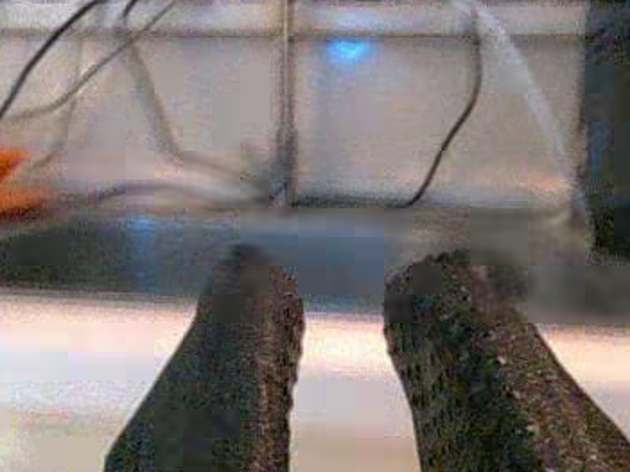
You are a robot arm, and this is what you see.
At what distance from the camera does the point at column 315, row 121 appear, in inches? Maybe 34.0 inches.
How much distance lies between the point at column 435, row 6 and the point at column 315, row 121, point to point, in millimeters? About 189 millimeters.
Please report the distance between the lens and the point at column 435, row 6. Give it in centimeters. Roughly 80.7 centimeters from the viewpoint.
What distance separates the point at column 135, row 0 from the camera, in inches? Looks like 32.0 inches.
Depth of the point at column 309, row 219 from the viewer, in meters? The point at column 309, row 219 sits about 0.773 meters away.
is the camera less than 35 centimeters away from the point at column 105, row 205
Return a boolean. False
